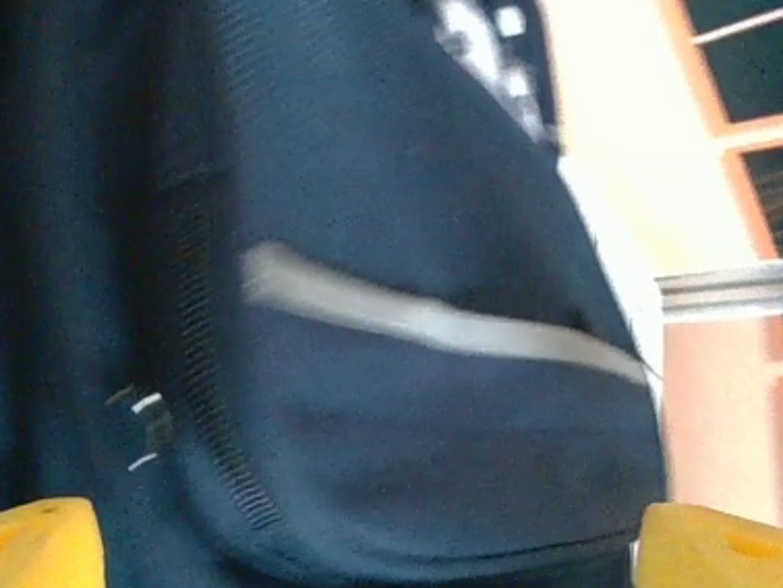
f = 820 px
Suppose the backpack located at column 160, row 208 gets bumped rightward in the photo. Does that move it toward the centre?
Yes.
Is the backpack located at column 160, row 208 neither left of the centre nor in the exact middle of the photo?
No.
